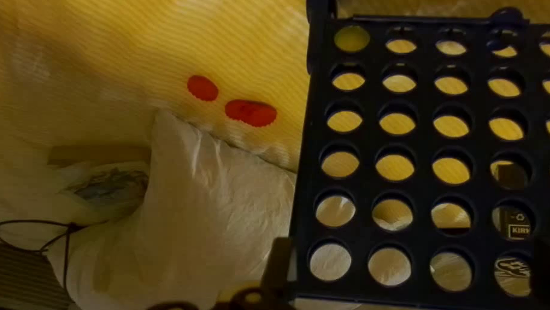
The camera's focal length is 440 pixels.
The physical width of the yellow chip comes out to 2.3 centimetres.
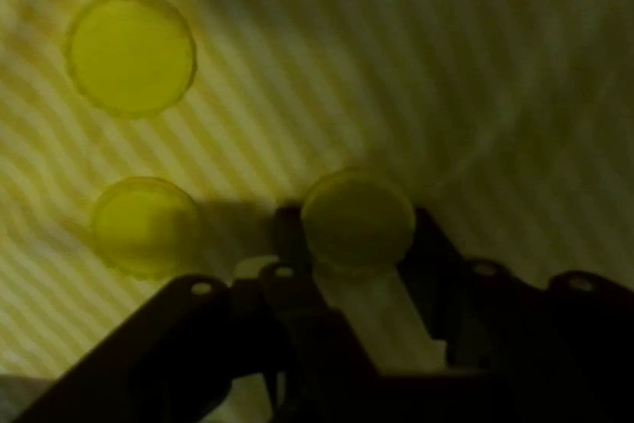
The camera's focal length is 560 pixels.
The physical width of the half-shaded chip at <146, 226> comes out to 3.4 centimetres.
